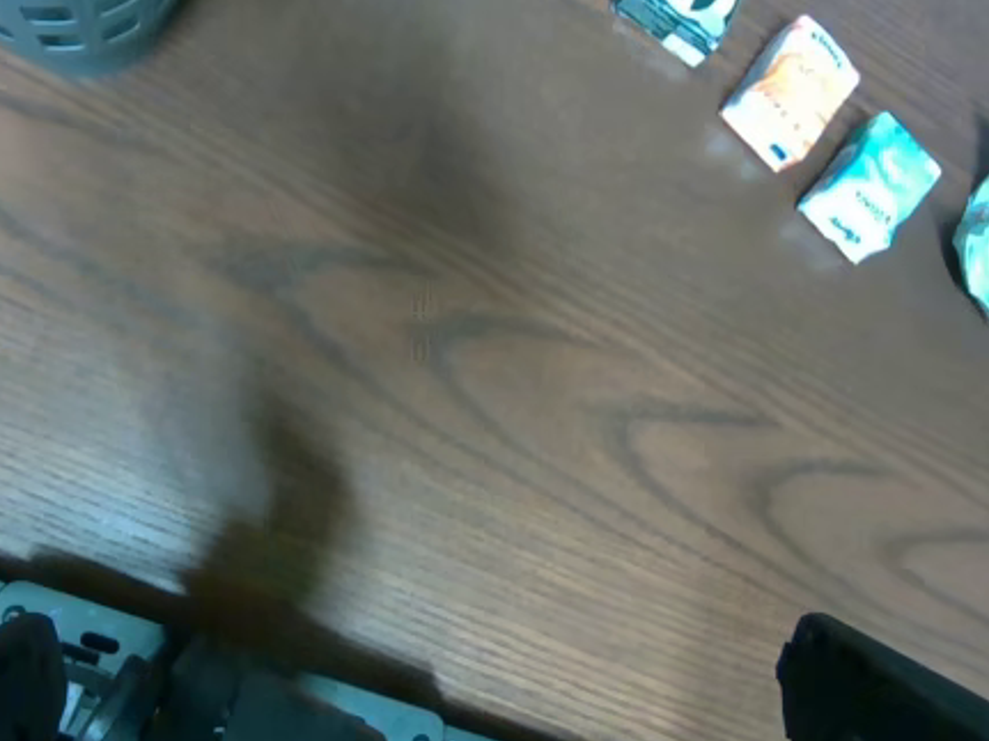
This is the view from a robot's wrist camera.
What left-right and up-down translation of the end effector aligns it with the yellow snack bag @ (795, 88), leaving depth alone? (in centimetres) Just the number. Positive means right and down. 21.8, -4.5
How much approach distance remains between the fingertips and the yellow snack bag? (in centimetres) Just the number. 38.8
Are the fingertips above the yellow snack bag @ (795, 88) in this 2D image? no
